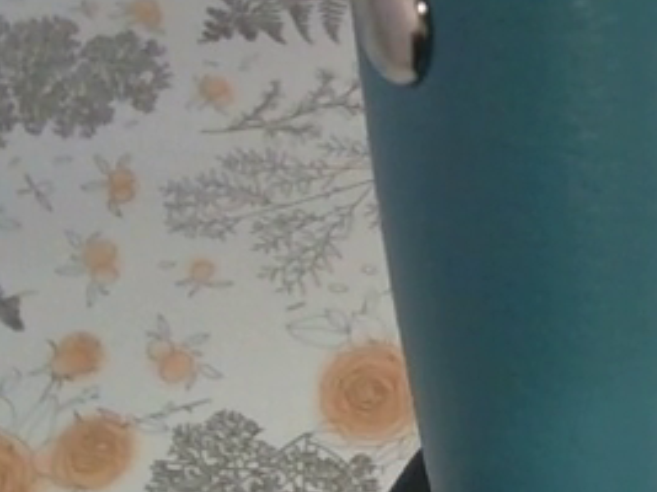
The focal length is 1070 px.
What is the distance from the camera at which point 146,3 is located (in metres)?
0.536

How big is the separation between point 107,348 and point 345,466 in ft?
0.349

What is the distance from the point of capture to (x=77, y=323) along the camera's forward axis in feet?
1.512

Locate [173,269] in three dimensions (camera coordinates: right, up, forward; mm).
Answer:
(-62, -8, 470)

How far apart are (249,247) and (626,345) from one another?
42.5 cm

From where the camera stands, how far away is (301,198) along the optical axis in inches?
19.04

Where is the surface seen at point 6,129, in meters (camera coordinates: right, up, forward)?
(-0.138, 0.053, 0.504)

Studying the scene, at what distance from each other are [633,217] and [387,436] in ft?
1.289

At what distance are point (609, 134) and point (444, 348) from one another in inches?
0.56

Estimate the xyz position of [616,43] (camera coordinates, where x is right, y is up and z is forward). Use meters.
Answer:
(0.012, 0.009, 0.044)

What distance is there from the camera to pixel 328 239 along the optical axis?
47.4 cm

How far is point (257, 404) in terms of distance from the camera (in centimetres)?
44.2

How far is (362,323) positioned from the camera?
45.6 centimetres

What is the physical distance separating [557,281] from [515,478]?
0.012 m

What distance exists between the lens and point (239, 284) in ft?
1.528

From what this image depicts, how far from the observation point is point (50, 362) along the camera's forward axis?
0.453 meters

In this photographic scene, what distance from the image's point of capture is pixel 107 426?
440 millimetres

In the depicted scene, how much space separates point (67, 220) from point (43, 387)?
73mm
